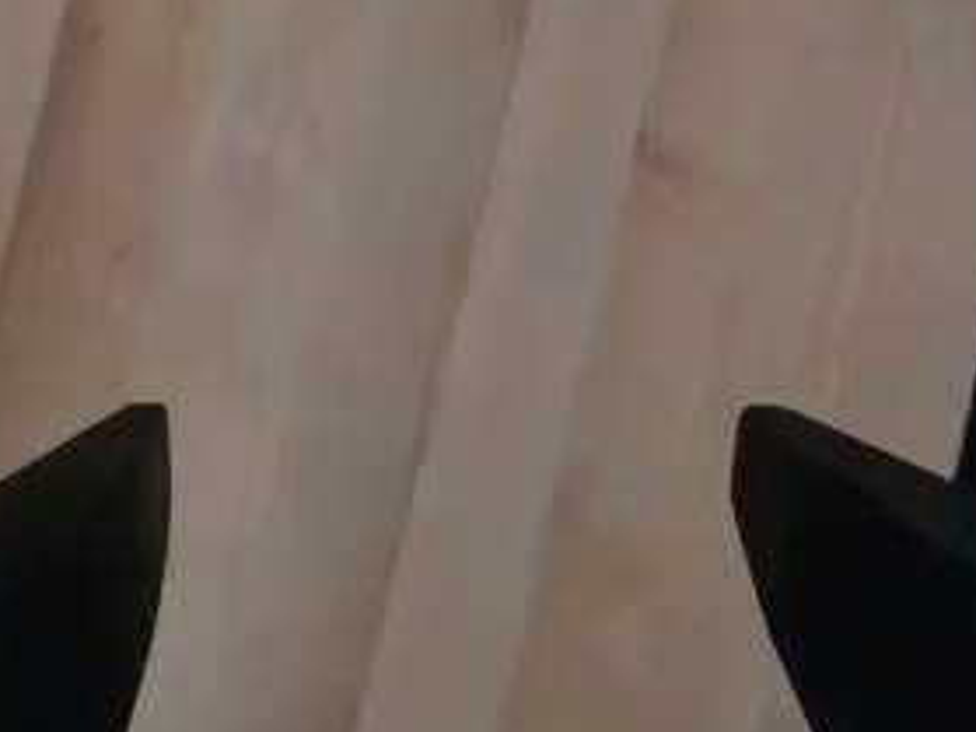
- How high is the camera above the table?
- The camera is at 34.2 cm.
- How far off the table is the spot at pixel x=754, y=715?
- It's 0.0 cm up.
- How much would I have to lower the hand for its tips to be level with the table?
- I'd estimate 23.9 cm.
